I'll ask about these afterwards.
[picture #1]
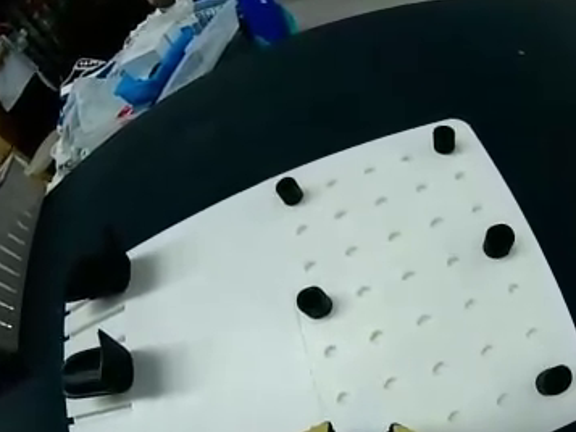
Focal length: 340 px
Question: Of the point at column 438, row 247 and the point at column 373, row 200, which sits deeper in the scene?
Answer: The point at column 373, row 200.

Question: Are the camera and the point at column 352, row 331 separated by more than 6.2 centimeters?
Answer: Yes.

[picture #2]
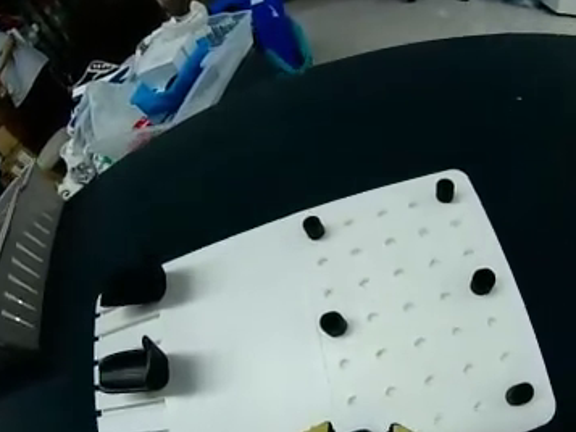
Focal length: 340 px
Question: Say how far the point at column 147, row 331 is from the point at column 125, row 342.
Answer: About 2.6 centimeters.

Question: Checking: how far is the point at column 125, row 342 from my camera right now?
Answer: About 22.3 centimeters.

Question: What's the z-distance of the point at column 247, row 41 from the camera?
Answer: About 66.9 centimeters.

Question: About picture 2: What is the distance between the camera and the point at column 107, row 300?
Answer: About 21.8 centimeters.

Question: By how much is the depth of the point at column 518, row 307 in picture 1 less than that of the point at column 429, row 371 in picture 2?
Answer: 3.4 centimeters.

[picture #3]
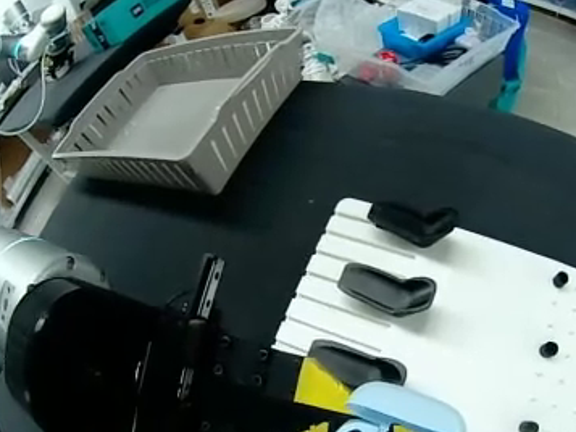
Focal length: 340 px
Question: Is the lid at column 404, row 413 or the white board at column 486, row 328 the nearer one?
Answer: The lid.

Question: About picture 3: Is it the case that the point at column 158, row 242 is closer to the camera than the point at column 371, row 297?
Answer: No.

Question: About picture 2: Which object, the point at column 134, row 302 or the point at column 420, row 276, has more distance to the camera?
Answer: The point at column 134, row 302.

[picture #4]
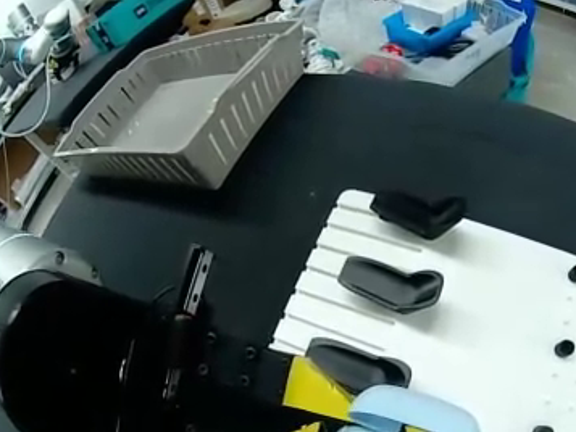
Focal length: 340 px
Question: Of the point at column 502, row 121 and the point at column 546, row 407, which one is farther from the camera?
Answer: The point at column 502, row 121.

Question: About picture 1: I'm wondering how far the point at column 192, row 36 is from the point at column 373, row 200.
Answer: About 65.6 centimeters.

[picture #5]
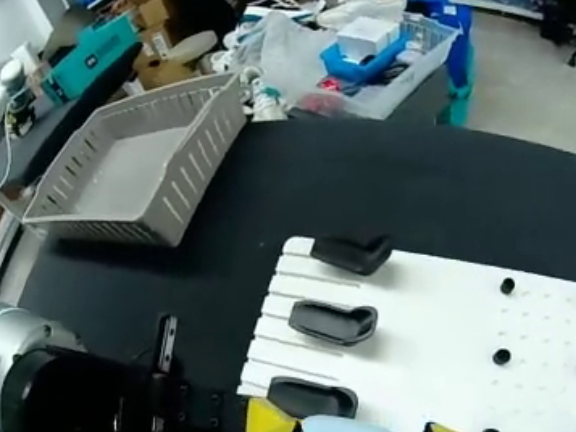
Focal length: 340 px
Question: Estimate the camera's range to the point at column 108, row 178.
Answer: About 53.9 centimeters.

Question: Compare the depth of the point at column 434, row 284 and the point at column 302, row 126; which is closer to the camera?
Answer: The point at column 434, row 284.

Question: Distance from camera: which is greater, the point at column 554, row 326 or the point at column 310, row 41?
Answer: The point at column 310, row 41.

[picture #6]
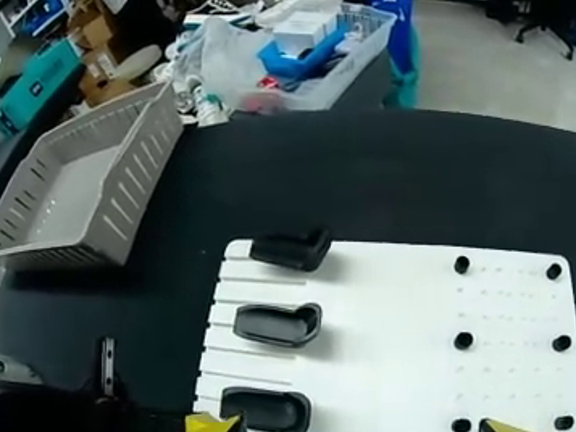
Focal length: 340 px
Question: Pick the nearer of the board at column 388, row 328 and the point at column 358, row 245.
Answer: The board at column 388, row 328.

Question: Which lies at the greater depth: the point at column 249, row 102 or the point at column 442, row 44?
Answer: The point at column 442, row 44.

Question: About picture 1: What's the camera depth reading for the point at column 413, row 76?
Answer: About 20.7 centimeters.

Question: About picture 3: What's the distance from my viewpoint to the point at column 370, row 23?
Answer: About 78.9 centimeters.

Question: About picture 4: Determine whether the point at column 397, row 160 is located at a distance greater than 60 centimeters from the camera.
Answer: No.

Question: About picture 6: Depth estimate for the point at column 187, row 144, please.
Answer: About 44.2 centimeters.

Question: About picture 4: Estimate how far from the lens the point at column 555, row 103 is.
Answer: About 125.1 centimeters.

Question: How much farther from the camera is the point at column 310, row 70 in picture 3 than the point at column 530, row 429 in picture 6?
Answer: 64.5 centimeters.

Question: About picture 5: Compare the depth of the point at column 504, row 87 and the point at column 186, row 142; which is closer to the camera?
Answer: The point at column 186, row 142.

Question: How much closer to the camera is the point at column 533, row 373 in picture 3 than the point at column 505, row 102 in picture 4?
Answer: 13.9 centimeters.

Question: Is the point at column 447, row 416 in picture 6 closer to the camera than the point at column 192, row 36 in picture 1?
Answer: Yes.

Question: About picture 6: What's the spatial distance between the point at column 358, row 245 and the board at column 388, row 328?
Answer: About 7.3 centimeters.

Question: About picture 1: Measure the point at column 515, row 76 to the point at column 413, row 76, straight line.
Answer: About 7.0 centimeters.

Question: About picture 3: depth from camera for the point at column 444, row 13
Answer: About 55.6 centimeters.

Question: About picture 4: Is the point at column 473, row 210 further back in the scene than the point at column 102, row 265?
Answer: No.

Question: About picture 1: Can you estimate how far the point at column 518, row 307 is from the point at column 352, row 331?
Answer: About 7.0 centimeters.

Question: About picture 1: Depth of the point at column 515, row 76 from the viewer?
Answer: About 18.0 centimeters.

